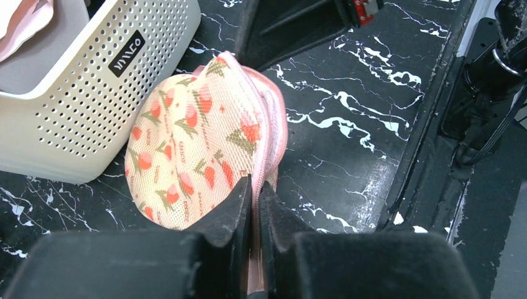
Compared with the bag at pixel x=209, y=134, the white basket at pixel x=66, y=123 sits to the left in the photo.
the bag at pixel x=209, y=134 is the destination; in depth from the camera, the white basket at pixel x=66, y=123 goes closer
